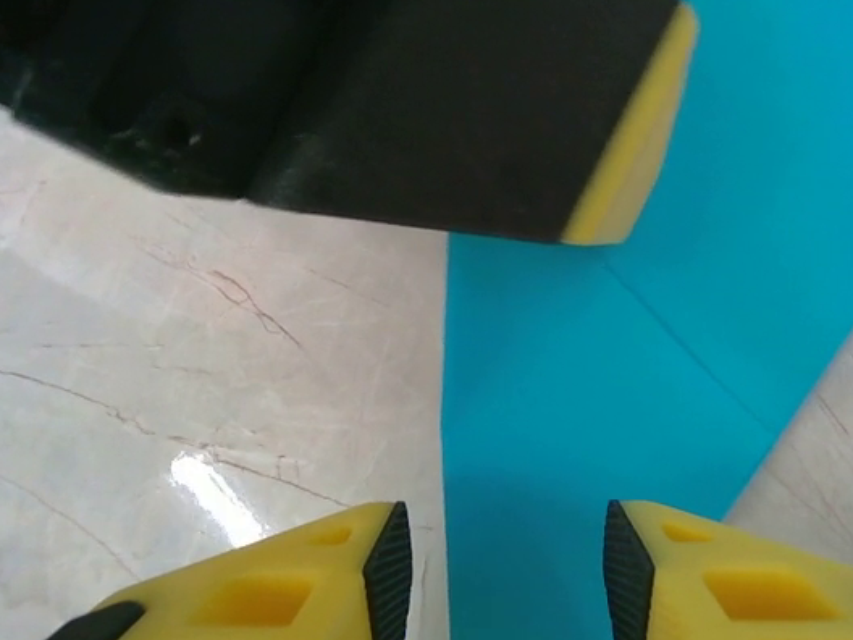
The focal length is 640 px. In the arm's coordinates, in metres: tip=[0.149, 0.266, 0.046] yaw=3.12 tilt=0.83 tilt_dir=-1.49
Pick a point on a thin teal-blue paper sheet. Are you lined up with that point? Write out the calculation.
Thin teal-blue paper sheet: at (642, 369)
Spot straight below the gripper: (528, 534)
Error right in the image ~ 0.025 m
Error up in the image ~ 0.034 m
Image right, in the arm's axes = (cos(yaw), sin(yaw)) = (cos(3.12), sin(3.12)) = (-1.000, 0.022)
Image up, in the arm's axes = (-sin(yaw), cos(yaw)) = (-0.022, -1.000)
Move = error right * image right + error up * image up = 0.025 * (-1.000, 0.022) + 0.034 * (-0.022, -1.000) = (-0.026, -0.033) m
Goal = tip + move = (0.149, 0.266) + (-0.026, -0.033) = (0.123, 0.233) m
Distance to move = sqrt((-0.026)**2 + (-0.033)**2) = 0.042 m
Lined up (within 0.02 m)? 0.042 >= 0.02, so no
